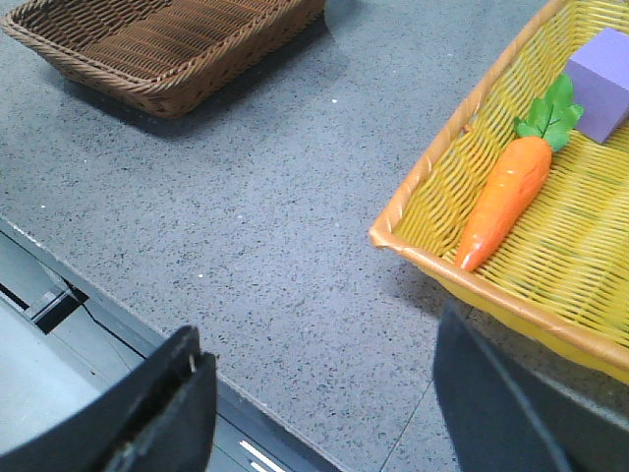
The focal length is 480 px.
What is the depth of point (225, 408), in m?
0.344
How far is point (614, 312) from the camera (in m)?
0.323
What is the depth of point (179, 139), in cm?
46.6
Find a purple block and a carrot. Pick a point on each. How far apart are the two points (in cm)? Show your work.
Purple block: pixel (600, 69), depth ≈ 39.1 cm
Carrot: pixel (505, 198), depth ≈ 35.3 cm
Difference across the image ≈ 13.9 cm
Depth difference = 39.1 - 35.3 = 3.8 cm
Straight-line distance = √(difference across the image² + depth difference²) = √(13.9² + 3.8²) = 14.4 cm
